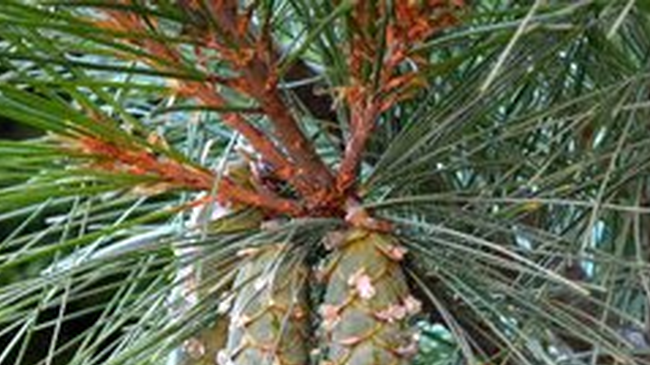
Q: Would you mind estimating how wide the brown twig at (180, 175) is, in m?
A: 0.008 m
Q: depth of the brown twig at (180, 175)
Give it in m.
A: 0.889 m
